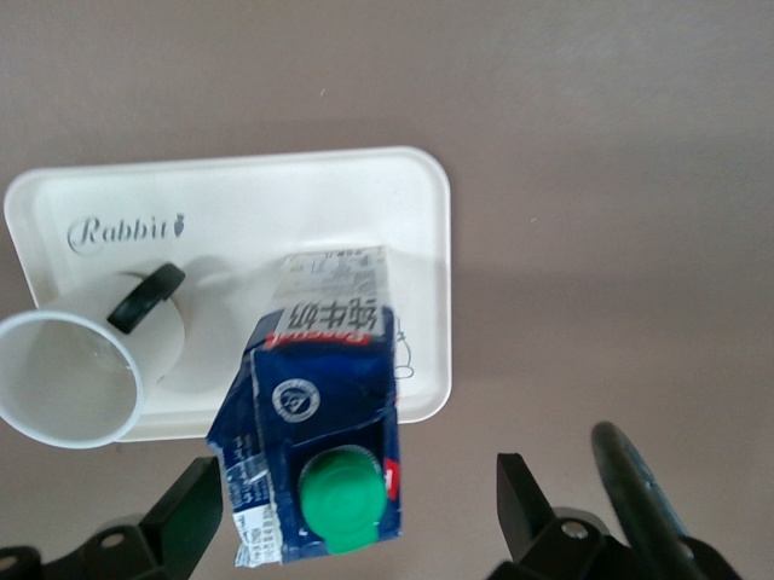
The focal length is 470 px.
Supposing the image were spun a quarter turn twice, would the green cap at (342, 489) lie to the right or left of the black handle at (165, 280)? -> left
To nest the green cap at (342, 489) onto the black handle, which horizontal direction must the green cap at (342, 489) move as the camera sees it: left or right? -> left
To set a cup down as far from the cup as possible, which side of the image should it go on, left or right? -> right
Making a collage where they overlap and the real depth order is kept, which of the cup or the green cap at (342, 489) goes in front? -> the green cap
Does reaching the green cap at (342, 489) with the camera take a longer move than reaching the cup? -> no
